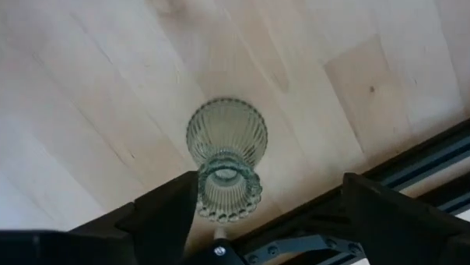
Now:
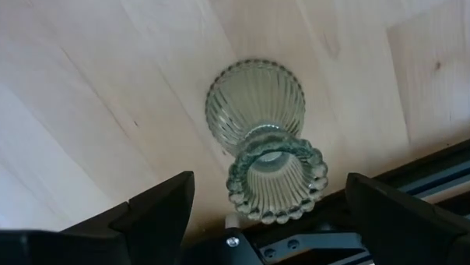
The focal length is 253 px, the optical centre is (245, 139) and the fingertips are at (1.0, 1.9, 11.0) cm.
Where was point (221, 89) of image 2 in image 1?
[196, 124]
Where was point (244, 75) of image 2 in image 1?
[213, 111]
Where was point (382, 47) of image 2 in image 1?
[323, 79]
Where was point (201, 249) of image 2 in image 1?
[194, 260]
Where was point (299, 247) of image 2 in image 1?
[277, 252]
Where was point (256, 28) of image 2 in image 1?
[220, 75]
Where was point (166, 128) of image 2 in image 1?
[157, 158]
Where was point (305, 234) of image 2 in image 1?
[281, 240]
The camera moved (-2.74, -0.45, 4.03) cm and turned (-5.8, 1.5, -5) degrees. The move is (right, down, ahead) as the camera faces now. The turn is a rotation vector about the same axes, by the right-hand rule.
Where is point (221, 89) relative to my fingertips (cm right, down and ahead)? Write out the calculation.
Same point in image 1: (196, 124)
Lens distortion: small
With the camera's turn undone = (196, 124) rotated by (5.8, -1.5, 5) degrees = (191, 93)
Parallax in x = 191 - 221 = -30 px
Pixels from centre = 191 - 245 = -54 px
Depth = (focal length · move right - pixels from centre · move ahead) / parallax = (253 · (-2.74) - (-54) · 4.03) / (-30) = (-693.22 - (-217.62)) / (-30) = -475.6 / (-30) = 15.9 cm
Right of the camera = (x - centre x) · depth / focal length = (221 - 245) · 15.9 / 253 = -1.5 cm
Down from the camera = (y - centre y) · depth / focal length = (89 - 139) · 15.9 / 253 = -3.1 cm
From the fingertips = (right, down, depth) - fingertips = (-1.5, -3.1, 15.9) - (1.0, 1.9, 11.0) = (-2.5, -5.0, 4.9) cm
Would the fingertips close on that exact spot? no
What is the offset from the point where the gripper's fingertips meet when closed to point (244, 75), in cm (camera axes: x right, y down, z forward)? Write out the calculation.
Same point in image 1: (213, 111)
Lens distortion: small
With the camera's turn undone = (213, 111) rotated by (5.8, -1.5, 5) degrees = (209, 82)
Parallax in x = 209 - 244 = -35 px
Pixels from centre = 209 - 245 = -36 px
Depth = (focal length · move right - pixels from centre · move ahead) / parallax = (253 · (-2.74) - (-36) · 4.03) / (-35) = (-693.22 - (-145.08)) / (-35) = -548.14 / (-35) = 15.7 cm
Right of the camera = (x - centre x) · depth / focal length = (244 - 245) · 15.7 / 253 = -0.1 cm
Down from the camera = (y - centre y) · depth / focal length = (75 - 139) · 15.7 / 253 = -4.0 cm
From the fingertips = (right, down, depth) - fingertips = (-0.1, -4.0, 15.7) - (1.0, 1.9, 11.0) = (-1.1, -5.9, 4.7) cm
Would the fingertips close on that exact spot? no
